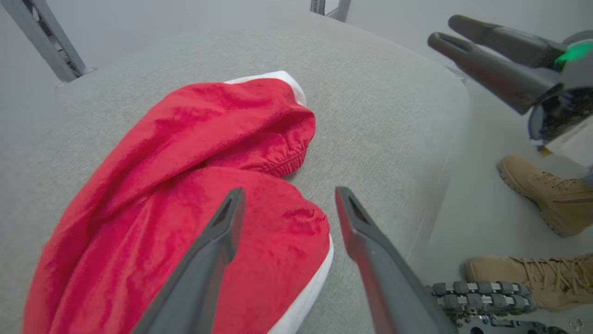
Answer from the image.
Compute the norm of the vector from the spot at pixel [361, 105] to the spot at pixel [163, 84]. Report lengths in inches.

Around 9.3 inches

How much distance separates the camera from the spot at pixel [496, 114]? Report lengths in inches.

Around 32.5 inches

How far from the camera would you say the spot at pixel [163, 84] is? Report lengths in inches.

Around 10.0 inches

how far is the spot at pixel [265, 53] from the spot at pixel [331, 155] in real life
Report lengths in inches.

Around 8.0 inches

